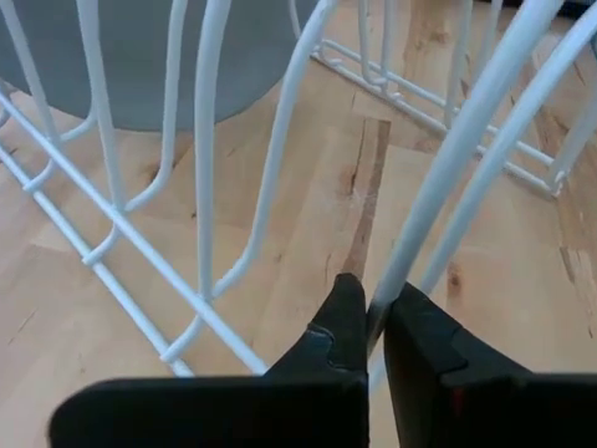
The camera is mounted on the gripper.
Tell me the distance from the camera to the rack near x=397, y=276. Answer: 9.0 cm.
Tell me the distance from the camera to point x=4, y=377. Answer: 17.2 cm.
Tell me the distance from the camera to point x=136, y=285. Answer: 20.4 cm.
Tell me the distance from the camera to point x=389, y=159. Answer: 28.3 cm.
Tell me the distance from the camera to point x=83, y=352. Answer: 18.0 cm.
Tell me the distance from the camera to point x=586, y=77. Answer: 38.9 cm.
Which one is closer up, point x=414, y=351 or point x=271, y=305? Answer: Point x=414, y=351.
